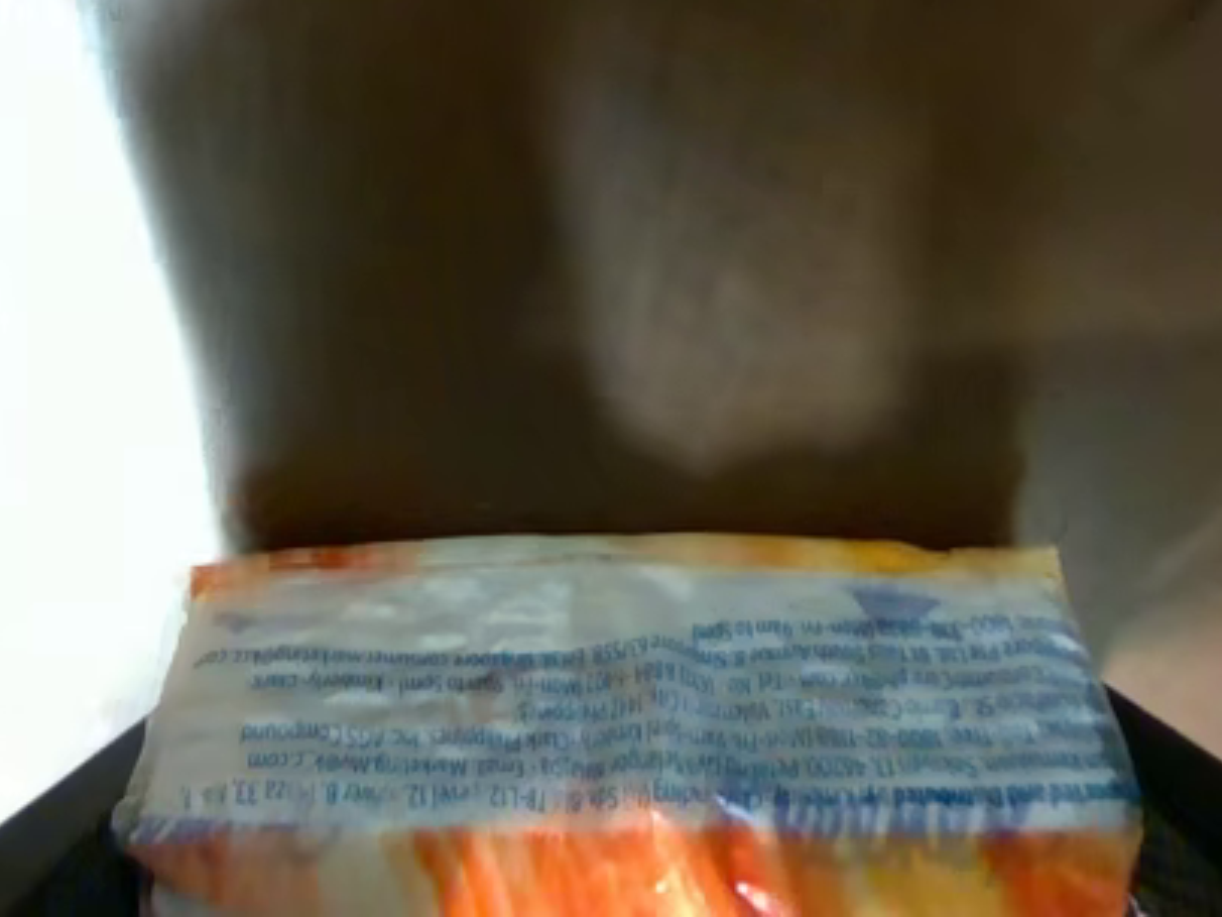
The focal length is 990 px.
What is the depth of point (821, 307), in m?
0.070
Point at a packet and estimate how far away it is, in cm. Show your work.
Position in the image: (663, 721)
Edges: (149, 726), (1114, 726)
Size in pixels = 1114 - 149 = 965 px
Real size: about 6.9 cm
Depth = focal length * real size / size in pixels = 990 * 6.9 / 965 = 7.1 cm
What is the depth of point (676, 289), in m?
0.069
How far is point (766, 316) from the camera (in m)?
0.071
